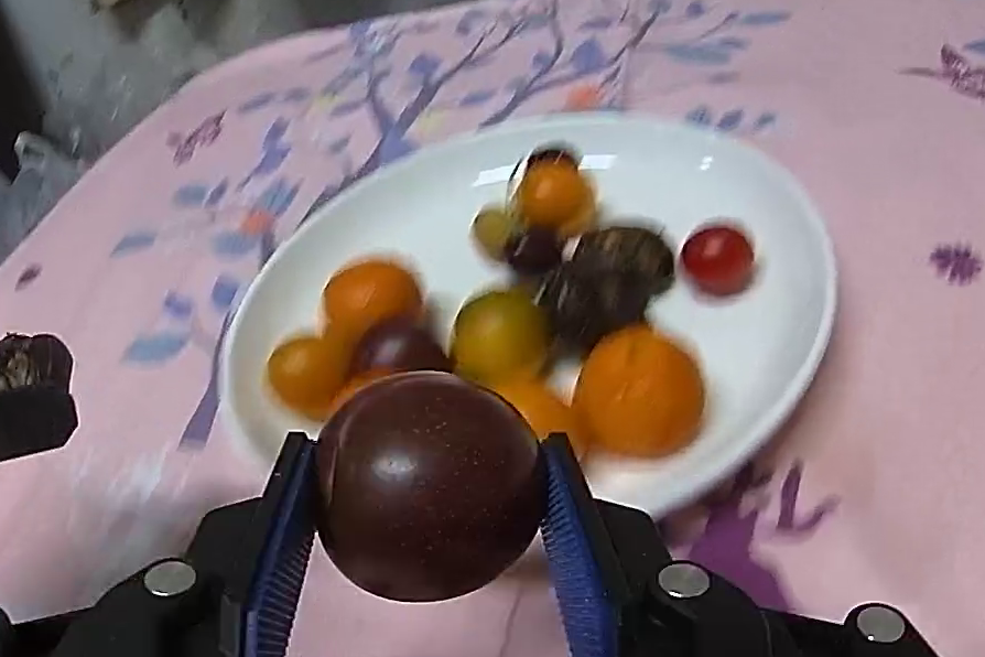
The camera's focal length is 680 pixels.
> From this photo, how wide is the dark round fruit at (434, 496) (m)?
0.036 m.
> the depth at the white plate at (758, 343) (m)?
0.231 m.
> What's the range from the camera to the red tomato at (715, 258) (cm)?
24.7 cm.
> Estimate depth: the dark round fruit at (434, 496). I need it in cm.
9.6 cm.
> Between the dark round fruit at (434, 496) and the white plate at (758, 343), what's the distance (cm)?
18.1 cm.
